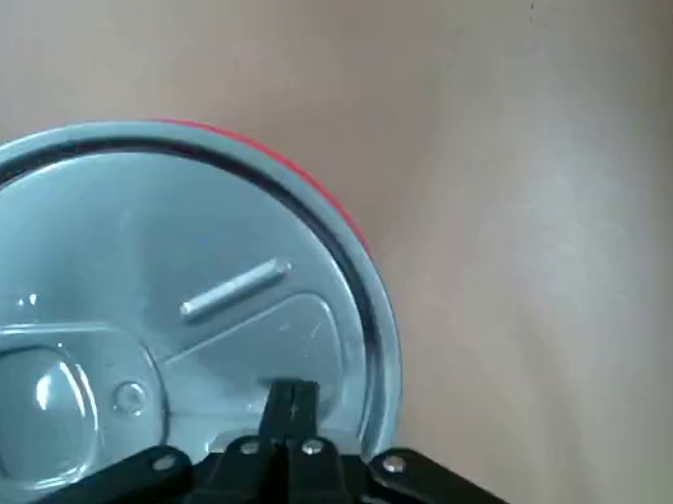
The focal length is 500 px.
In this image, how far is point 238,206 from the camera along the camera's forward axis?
15.5cm

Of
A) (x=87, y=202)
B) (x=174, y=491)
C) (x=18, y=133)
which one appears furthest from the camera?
(x=18, y=133)

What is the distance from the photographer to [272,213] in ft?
0.514

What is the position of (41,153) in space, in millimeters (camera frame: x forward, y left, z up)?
(146, 89, 30)

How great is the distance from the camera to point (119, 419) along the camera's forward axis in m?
0.155

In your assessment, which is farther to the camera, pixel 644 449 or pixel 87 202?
pixel 644 449

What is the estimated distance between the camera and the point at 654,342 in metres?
0.414

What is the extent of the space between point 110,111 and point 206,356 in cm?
24.3

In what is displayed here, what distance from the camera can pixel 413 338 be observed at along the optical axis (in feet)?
1.246

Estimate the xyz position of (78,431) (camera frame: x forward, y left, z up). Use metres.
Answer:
(0.155, 0.082, -0.057)

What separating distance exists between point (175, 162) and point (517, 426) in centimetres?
35.7

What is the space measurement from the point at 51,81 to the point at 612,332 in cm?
46.0

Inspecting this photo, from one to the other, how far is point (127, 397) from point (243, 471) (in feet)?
0.241

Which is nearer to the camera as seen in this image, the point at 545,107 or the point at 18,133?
the point at 18,133

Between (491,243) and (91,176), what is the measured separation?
0.305 m

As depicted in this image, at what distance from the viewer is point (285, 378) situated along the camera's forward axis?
159 mm

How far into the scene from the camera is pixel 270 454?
0.363ft

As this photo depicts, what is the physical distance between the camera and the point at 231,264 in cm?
15.7

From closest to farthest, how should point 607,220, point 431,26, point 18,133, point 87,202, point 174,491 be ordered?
point 174,491, point 87,202, point 18,133, point 431,26, point 607,220

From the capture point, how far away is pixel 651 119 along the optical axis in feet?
1.306

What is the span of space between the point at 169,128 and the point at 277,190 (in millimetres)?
38

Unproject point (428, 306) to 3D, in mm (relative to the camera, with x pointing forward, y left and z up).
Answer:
(380, -70, -42)

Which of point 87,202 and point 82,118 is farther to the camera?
point 82,118
